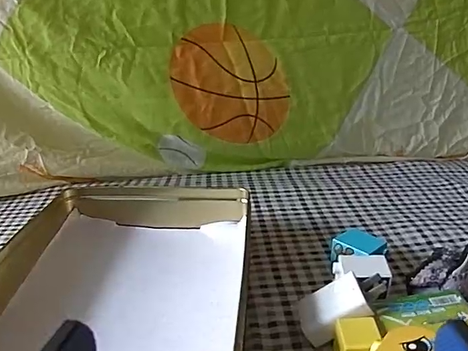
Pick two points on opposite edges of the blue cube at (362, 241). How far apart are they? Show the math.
Physical size ~ 4.6 cm
Edges: (330, 248), (381, 238)
Apparent size = sqrt((381 - 330)**2 + (248 - 238)**2) = 52 px
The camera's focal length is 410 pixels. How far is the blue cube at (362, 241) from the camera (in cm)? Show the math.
Distance from the camera = focal length * physical size / apparent size = 410 * 4.6 / 52 = 36.3 cm
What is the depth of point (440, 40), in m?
0.538
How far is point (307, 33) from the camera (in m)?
0.494
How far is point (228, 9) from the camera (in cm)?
45.8
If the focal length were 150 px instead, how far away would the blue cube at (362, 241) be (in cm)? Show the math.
Distance from the camera = focal length * physical size / apparent size = 150 * 4.6 / 52 = 13.3 cm
